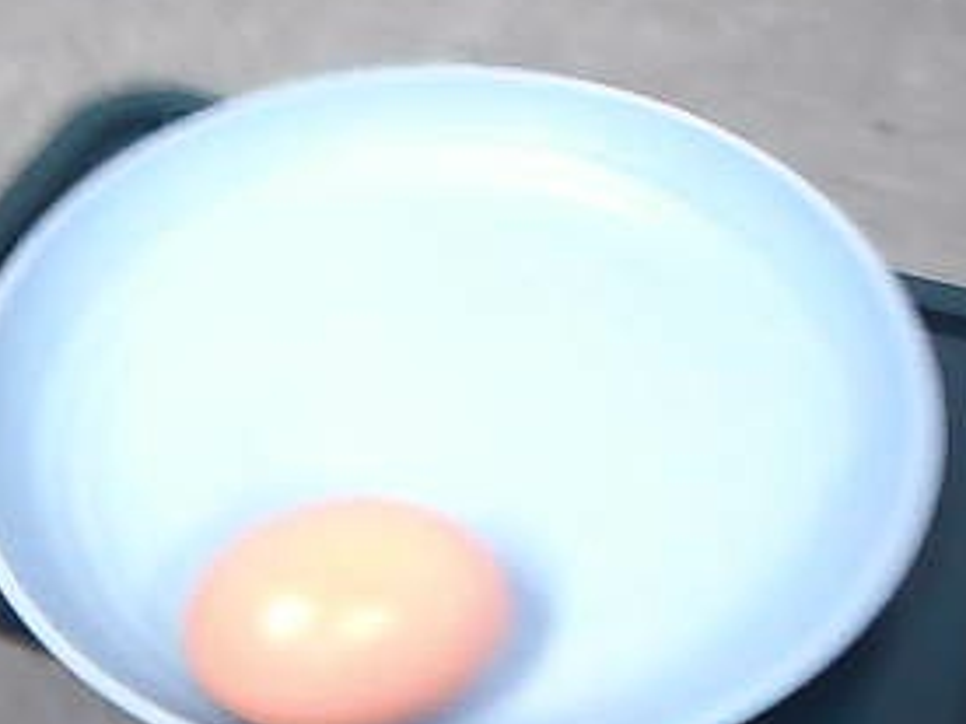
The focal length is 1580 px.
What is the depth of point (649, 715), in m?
0.288
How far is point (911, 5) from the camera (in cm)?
45.5
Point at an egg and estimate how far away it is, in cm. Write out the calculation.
Location: (348, 620)
Edge pixels: (187, 659), (506, 579)
Size in pixels = √((506 - 187)² + (659 - 579)²) = 329 px
True size ≈ 5.9 cm
Depth = focal length × true size / size in pixels = 1580 × 5.9 / 329 = 28.3 cm
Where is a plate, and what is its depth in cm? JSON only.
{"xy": [533, 306], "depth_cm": 36.8}
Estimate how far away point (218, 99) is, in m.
0.430
